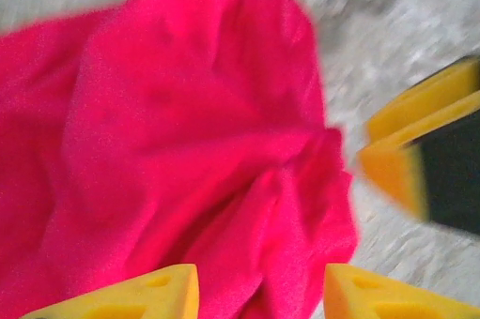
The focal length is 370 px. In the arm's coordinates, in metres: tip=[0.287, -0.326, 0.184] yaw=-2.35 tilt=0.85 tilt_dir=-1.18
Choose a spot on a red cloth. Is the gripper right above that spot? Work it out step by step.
Red cloth: pixel (143, 135)
Spot straight below the gripper: (158, 273)
Offset right in the image ~ -0.025 m
Offset up in the image ~ 0.065 m
Image right, in the arm's axes = (cos(yaw), sin(yaw)) = (cos(-2.35), sin(-2.35)) = (-0.703, -0.711)
Image up, in the arm's axes = (-sin(yaw), cos(yaw)) = (0.711, -0.703)
Move = offset right * image right + offset up * image up = -0.025 * (-0.703, -0.711) + 0.065 * (0.711, -0.703) = (0.064, -0.028) m
Goal = tip + move = (0.287, -0.326) + (0.064, -0.028) = (0.351, -0.354) m
Length of the move = sqrt(0.064**2 + (-0.028)**2) = 0.070 m
Lined up (within 0.02 m)? 0.070 >= 0.02, so no
